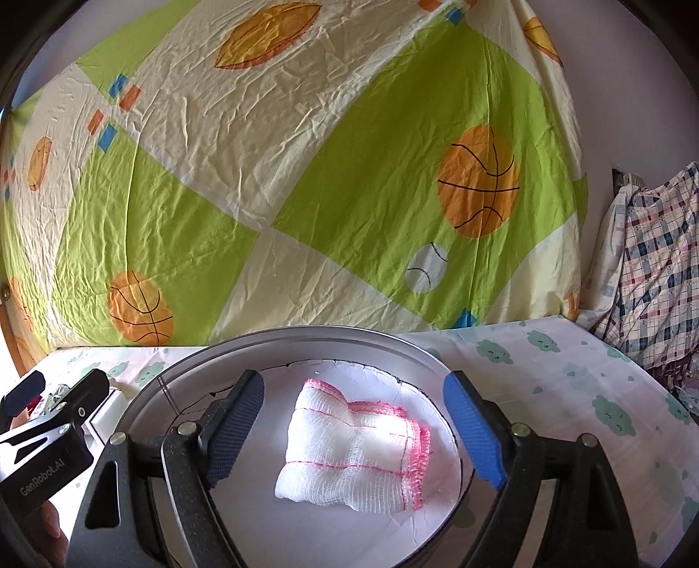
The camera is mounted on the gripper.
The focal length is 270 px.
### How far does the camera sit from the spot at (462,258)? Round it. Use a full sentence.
The spot at (462,258) has a depth from the camera of 0.35 metres.

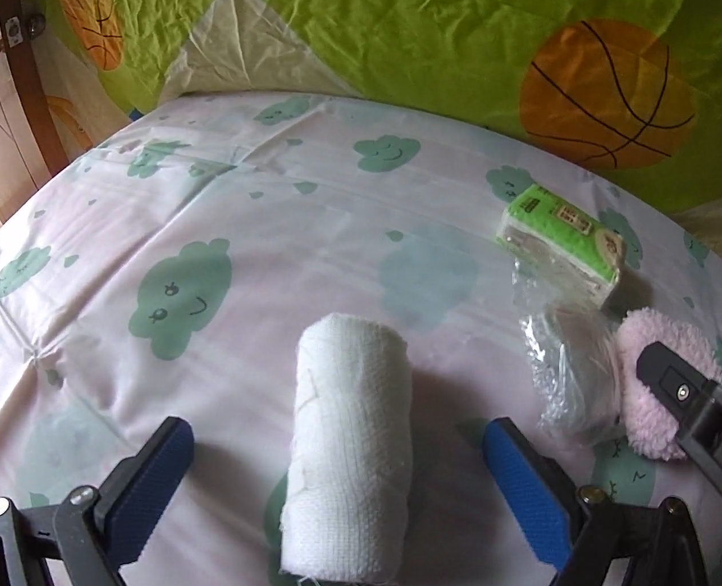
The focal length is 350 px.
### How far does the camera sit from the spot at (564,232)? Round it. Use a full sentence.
The spot at (564,232) has a depth from the camera of 0.15 metres.

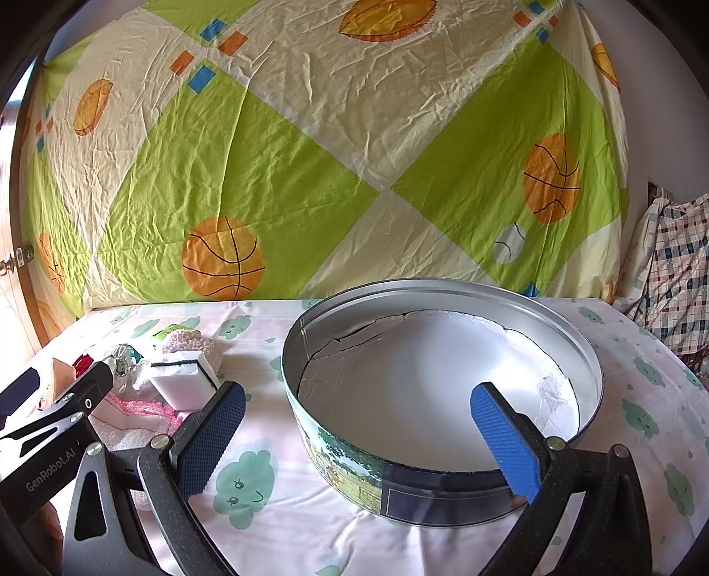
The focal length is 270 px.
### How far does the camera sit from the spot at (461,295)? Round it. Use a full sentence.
The spot at (461,295) has a depth from the camera of 0.32 metres.

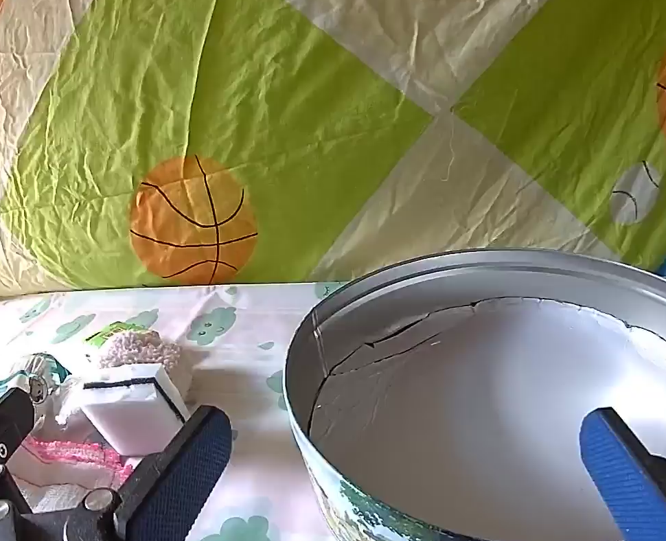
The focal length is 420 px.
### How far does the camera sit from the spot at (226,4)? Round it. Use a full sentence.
The spot at (226,4) has a depth from the camera of 0.31 metres.

